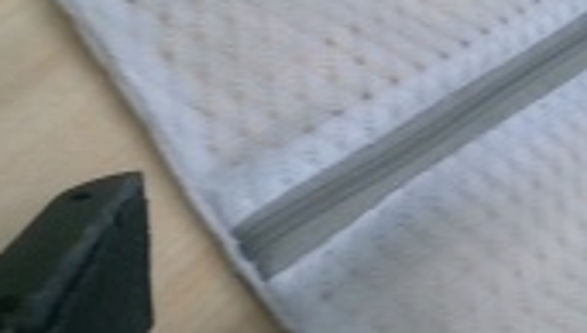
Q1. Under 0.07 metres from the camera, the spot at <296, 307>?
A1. No.

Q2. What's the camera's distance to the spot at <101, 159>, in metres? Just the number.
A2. 0.146

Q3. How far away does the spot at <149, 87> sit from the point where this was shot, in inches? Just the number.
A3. 6.0

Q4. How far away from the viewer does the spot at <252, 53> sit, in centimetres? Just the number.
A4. 16.2

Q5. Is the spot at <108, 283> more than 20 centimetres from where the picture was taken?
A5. No.

